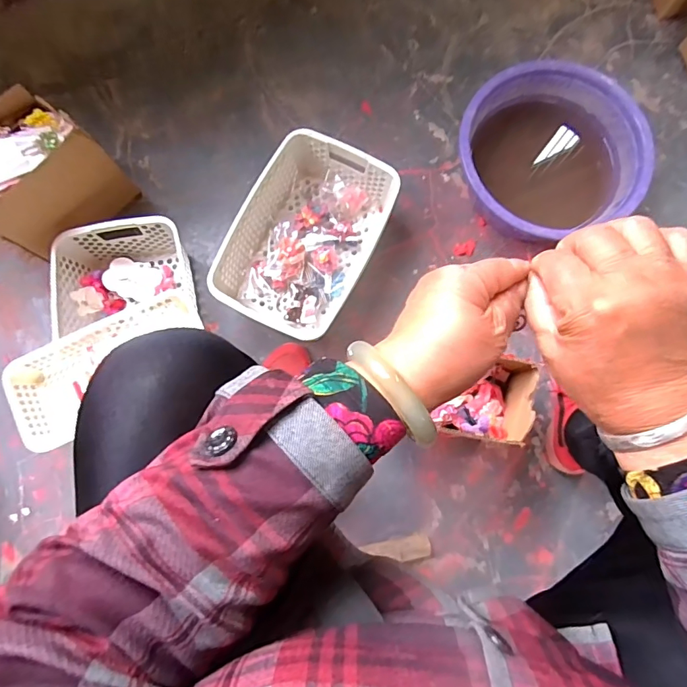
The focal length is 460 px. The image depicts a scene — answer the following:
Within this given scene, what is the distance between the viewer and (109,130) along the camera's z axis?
0.814m

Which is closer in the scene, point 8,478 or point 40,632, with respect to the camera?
point 40,632

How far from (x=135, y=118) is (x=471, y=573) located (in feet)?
3.111

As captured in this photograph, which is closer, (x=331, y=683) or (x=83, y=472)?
(x=331, y=683)

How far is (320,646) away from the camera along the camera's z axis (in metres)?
0.226

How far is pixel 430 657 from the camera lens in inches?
8.71

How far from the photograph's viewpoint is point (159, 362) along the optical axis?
0.289 metres

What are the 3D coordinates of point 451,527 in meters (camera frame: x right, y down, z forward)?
(0.168, 0.286, 0.720)

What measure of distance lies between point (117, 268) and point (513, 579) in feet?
2.603

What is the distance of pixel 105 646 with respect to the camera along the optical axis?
20.5 cm

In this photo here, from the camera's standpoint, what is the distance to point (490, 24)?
2.882 feet

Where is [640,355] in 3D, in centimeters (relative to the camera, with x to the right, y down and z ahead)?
(14.6, 0.6, 22.7)

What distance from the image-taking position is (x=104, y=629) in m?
0.207

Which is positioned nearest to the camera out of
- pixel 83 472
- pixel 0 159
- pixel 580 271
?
pixel 580 271

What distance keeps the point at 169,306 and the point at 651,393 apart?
0.723m

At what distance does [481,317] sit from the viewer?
25.8 centimetres

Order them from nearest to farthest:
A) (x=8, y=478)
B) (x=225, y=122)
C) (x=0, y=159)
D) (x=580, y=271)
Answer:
(x=580, y=271), (x=0, y=159), (x=8, y=478), (x=225, y=122)

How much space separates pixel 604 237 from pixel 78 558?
30.6 cm

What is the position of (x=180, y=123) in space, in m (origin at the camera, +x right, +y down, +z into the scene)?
(-0.292, -0.395, 0.831)

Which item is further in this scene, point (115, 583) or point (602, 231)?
point (602, 231)

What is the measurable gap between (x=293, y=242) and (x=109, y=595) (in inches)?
23.28

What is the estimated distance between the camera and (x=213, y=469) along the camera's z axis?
23.5 centimetres

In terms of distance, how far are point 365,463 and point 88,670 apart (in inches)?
5.86
